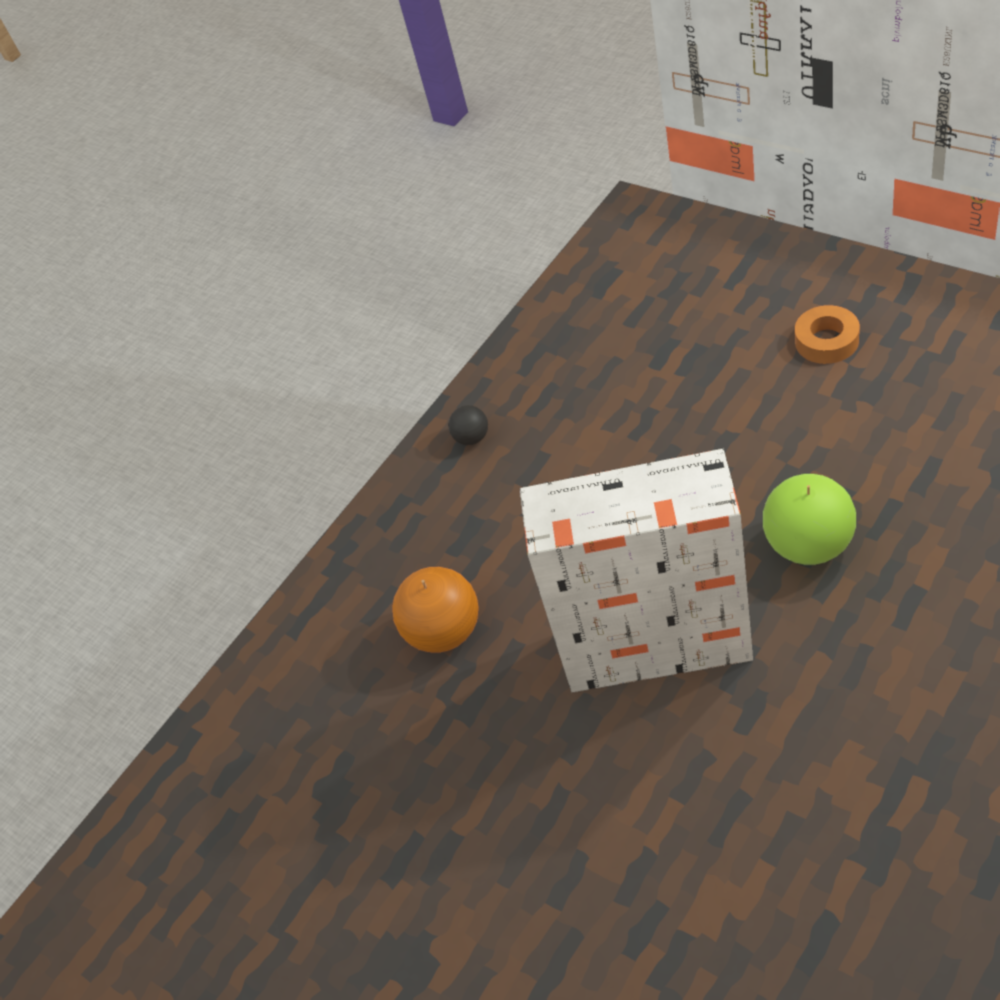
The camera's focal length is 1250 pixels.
In terms of distance from the camera, does the ball at (x=468, y=425) exceed the box at (x=641, y=569)?
1. No
2. Yes
Answer: 2. Yes
Where along the depth axis is the surface at (x=700, y=563), counting from the camera?
1. 523 mm
2. 930 mm
3. 1652 mm
Answer: 2. 930 mm
dist the box at (x=641, y=569) to the surface at (x=827, y=968)?
1. 445 mm
2. 310 mm
Answer: 2. 310 mm
Say how far the surface at (x=154, y=268) is from the ball at (x=468, y=425).
1. 3357 mm
2. 1654 mm
Answer: 2. 1654 mm
Is the surface at (x=827, y=968) farther from the camera than the surface at (x=765, y=508)?
1. No
2. Yes
Answer: 1. No
